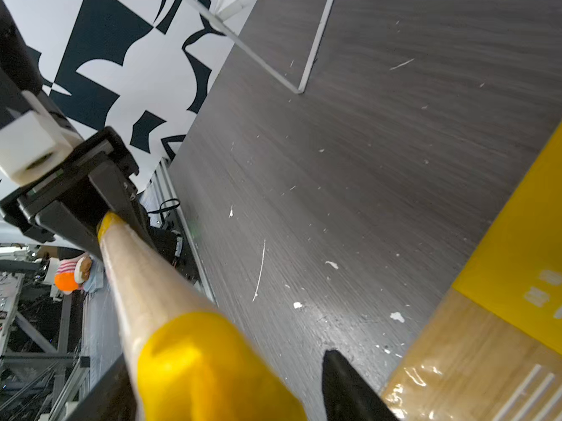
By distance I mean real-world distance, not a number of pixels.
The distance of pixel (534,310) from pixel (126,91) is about 29 inches.
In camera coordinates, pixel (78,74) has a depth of 22 inches.
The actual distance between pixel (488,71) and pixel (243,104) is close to 14 inches.
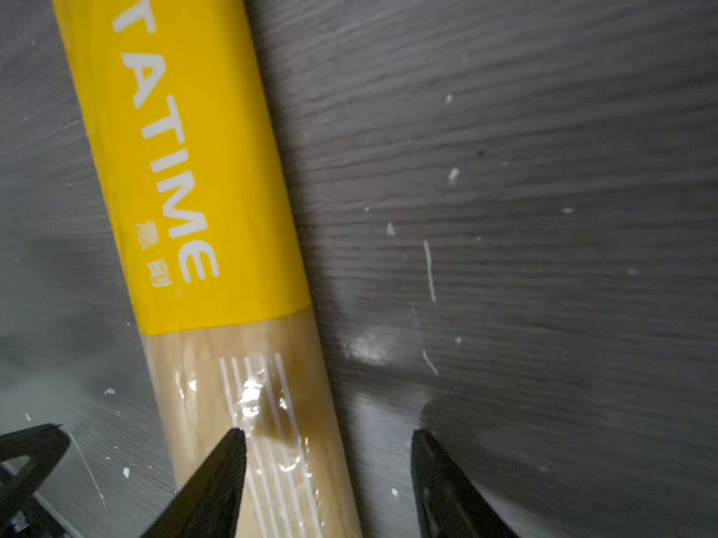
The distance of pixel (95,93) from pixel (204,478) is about 5 inches.
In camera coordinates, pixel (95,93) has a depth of 4 inches.
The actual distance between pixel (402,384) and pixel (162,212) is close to 4 inches.
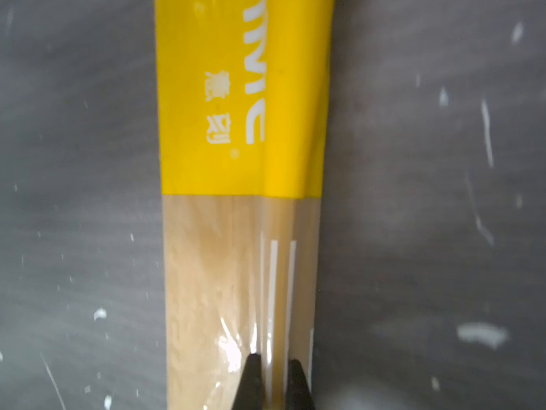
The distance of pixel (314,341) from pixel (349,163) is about 3 inches.
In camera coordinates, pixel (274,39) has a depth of 3 inches.
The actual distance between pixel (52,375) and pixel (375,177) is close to 12 inches.
